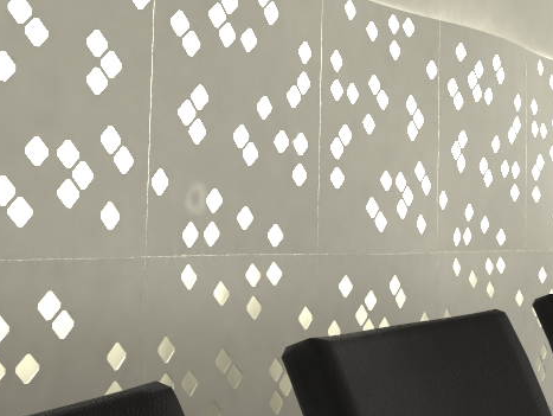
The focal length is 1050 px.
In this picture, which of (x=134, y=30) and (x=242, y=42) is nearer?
(x=134, y=30)

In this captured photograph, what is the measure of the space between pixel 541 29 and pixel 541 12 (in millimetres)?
58

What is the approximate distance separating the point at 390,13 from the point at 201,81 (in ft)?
2.78

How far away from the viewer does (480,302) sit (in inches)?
128

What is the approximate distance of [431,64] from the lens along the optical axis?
310 cm

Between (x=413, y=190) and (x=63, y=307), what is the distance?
129cm

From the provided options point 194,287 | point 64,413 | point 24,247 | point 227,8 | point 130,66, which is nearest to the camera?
point 64,413

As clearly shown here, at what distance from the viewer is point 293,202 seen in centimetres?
244

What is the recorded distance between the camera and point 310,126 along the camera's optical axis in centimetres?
249

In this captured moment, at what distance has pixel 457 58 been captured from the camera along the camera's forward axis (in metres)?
3.07

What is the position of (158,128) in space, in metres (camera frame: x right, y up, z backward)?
(-0.23, 0.16, -2.05)

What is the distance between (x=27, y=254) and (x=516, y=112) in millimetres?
2071

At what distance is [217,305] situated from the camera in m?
2.24

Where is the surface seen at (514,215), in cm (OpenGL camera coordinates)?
(74, -2, -343)

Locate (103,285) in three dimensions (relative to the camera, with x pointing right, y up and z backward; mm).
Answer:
(-317, -142, -1923)

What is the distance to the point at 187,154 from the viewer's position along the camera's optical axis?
213 centimetres

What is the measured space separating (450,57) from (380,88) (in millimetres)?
387

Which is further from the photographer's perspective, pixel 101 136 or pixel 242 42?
pixel 242 42

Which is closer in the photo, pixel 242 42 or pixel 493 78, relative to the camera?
pixel 242 42

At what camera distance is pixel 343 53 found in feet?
8.57

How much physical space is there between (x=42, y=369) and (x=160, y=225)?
398 millimetres

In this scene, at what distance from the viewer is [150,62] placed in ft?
6.67

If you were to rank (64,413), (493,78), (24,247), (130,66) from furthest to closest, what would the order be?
(493,78)
(130,66)
(24,247)
(64,413)
